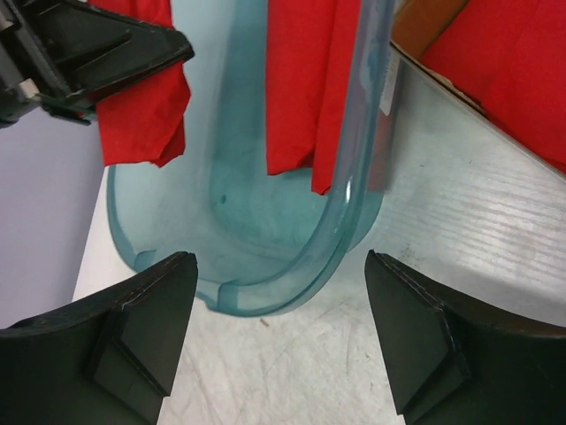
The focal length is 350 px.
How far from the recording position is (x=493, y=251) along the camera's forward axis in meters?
0.180

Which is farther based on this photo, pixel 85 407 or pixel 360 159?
pixel 360 159

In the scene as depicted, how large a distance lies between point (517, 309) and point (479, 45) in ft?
0.435

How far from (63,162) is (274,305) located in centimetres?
49.9

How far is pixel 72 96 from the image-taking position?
208mm

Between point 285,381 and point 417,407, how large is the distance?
184 millimetres

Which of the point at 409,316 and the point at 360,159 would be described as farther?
the point at 360,159

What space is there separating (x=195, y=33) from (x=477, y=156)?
1.062 feet

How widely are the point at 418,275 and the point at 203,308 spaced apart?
26.3 centimetres

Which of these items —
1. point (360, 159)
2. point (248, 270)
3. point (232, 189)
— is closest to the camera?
point (360, 159)

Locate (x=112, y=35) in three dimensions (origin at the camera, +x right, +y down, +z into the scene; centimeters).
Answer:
(-10.7, -11.1, 21.8)

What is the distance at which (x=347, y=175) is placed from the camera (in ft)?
0.491

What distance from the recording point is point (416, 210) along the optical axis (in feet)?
0.685

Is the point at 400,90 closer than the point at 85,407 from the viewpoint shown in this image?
No

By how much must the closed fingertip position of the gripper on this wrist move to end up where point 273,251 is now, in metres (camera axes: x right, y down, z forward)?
(-0.003, 0.013, 0.132)

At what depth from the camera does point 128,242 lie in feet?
0.894

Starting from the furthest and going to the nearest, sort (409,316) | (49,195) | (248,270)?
(49,195) → (248,270) → (409,316)

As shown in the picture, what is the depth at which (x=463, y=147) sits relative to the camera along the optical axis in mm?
195

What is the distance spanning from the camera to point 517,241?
17.3cm

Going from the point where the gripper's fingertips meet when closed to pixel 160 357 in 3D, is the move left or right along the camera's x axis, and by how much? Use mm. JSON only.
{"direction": "left", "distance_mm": 34}

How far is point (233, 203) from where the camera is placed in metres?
0.322

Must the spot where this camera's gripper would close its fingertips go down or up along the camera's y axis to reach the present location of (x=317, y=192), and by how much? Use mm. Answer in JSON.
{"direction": "up", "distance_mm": 31}

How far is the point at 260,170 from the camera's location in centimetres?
30.3

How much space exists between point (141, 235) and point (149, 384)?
196mm

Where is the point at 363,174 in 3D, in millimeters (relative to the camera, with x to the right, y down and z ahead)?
(35, -16, 149)

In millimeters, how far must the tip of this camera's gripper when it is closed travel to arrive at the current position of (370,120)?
71

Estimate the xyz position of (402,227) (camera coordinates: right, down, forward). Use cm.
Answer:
(7.5, 1.0, 21.3)
